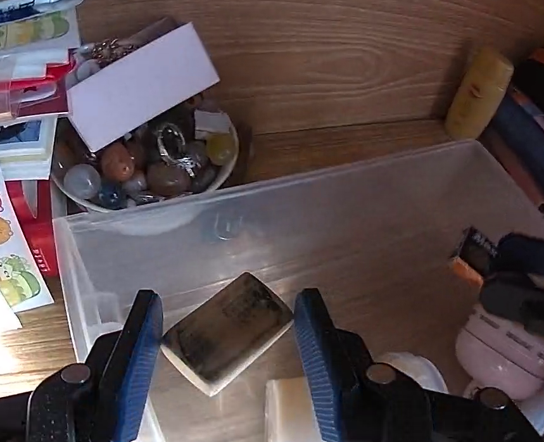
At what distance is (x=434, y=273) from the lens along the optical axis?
0.26 m

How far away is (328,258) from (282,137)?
119 millimetres

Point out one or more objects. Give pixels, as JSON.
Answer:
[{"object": "clear plastic storage bin", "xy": [356, 198]}]

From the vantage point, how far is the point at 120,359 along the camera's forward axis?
8.1cm

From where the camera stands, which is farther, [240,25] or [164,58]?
[240,25]

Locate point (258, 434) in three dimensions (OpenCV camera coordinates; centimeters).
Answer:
(-0.4, 10.4, 17.0)

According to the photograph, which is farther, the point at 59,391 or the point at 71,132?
the point at 71,132

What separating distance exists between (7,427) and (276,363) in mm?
153

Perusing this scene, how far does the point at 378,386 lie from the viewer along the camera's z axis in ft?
0.25

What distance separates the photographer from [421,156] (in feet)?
0.70

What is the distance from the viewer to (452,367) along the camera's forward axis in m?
0.21

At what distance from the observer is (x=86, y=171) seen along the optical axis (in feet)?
0.56

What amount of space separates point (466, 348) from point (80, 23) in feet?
0.93

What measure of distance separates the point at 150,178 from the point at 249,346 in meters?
0.11

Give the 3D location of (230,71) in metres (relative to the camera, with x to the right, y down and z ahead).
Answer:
(-0.028, -0.104, 0.257)

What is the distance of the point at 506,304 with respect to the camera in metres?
0.14

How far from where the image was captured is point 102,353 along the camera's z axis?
0.08m

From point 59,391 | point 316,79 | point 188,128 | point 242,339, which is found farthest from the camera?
point 316,79
